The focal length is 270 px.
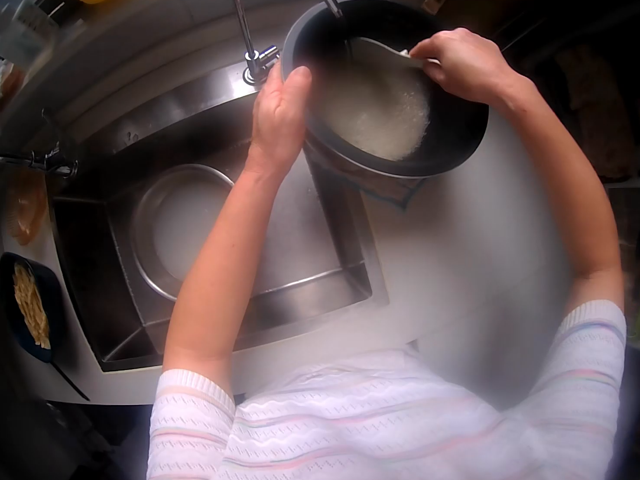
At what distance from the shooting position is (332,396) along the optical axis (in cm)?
23.4

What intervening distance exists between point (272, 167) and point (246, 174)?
0.027 m

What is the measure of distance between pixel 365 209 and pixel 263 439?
0.324m

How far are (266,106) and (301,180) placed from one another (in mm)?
348

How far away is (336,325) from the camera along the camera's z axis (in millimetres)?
396

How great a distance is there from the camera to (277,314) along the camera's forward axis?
22.89 inches

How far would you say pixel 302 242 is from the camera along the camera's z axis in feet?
1.853

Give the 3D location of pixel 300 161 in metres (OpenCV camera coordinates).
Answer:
(-0.041, -0.168, 0.555)

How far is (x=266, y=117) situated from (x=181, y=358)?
0.790 ft

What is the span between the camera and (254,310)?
0.586m

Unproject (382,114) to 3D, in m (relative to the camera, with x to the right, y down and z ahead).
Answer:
(0.091, -0.182, 0.350)

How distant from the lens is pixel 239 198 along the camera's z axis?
0.234 meters

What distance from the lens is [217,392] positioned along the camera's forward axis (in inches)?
8.21

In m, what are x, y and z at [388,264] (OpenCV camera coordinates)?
(0.105, 0.038, 0.401)

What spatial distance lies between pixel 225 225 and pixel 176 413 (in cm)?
17.9

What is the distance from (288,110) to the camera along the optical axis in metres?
0.204

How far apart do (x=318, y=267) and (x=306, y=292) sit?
0.061 meters

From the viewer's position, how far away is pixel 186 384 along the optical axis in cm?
19.7
